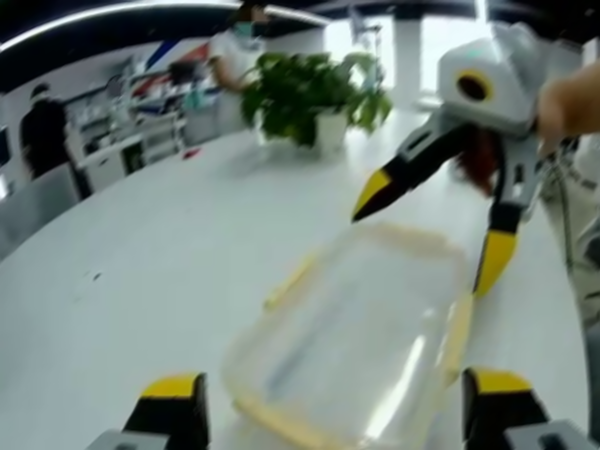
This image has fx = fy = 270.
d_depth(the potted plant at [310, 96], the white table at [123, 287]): 10.3 inches
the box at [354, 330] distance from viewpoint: 8.4 inches
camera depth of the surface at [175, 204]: 20.1 inches
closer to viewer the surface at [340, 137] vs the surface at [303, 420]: The surface at [303, 420]
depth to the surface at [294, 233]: 14.2 inches
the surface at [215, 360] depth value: 7.9 inches
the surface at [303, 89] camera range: 21.2 inches
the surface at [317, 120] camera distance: 23.4 inches
